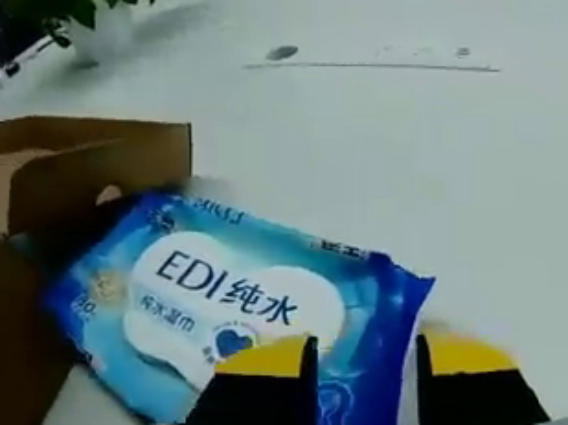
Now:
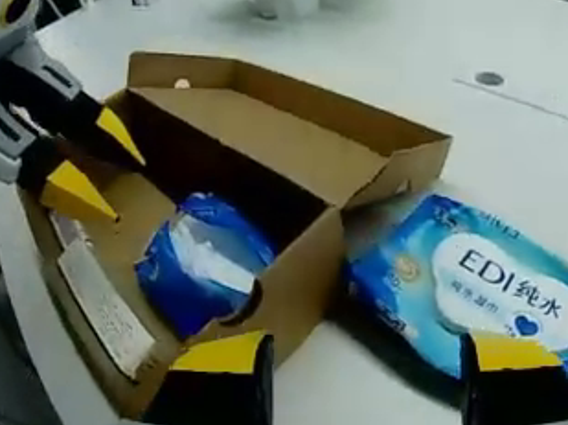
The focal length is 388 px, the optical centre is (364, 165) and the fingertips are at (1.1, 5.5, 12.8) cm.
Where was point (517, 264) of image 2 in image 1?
[238, 257]
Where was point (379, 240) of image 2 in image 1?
[76, 261]
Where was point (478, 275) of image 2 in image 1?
[177, 282]
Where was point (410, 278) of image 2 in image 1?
[110, 300]
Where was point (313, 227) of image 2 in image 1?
out of view
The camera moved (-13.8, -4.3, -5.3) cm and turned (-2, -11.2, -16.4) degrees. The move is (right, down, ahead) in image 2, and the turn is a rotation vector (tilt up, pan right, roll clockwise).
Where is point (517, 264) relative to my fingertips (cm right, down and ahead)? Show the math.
In image 1: (238, 257)
Lens distortion: too large to triangulate
Depth by eye ~ 23.8 cm
Right of the camera ~ 10.2 cm
Down from the camera ~ 6.5 cm
Offset = (right, down, depth) - fingertips = (10.2, 6.5, 23.8) - (1.1, 5.5, 12.8) = (9.1, 1.0, 11.0) cm
Is that point where the fingertips would close? no
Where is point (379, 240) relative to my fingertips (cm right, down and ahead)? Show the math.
In image 1: (76, 261)
Lens distortion: too large to triangulate
Depth by eye ~ 24.5 cm
Right of the camera = (x - centre x) * depth / focal length = (379 - 364) * 24.5 / 388 = 0.9 cm
Down from the camera = (y - centre y) * depth / focal length = (240 - 165) * 24.5 / 388 = 4.7 cm
Offset = (right, down, depth) - fingertips = (0.9, 4.7, 24.5) - (1.1, 5.5, 12.8) = (-0.2, -0.8, 11.7) cm
Is that point where the fingertips would close? no
